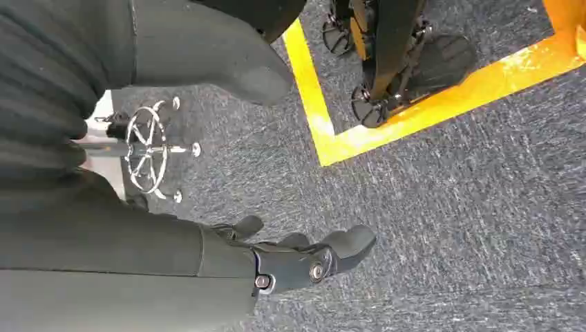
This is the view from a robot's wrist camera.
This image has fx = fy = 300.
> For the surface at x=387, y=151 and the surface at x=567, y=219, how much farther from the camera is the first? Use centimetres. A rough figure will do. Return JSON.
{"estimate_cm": 15}
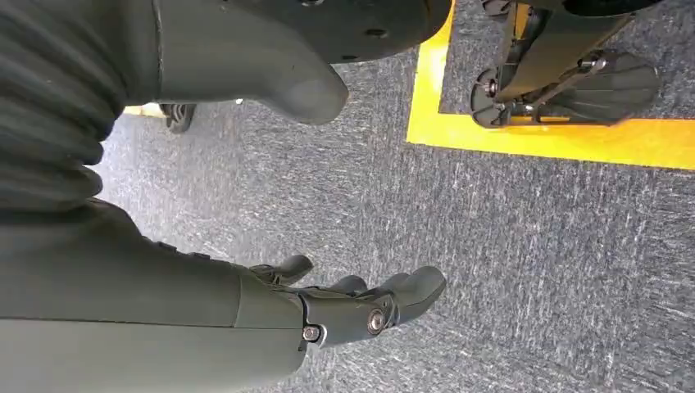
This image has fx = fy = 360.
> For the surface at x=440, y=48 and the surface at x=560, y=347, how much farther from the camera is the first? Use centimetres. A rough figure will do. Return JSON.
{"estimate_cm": 12}
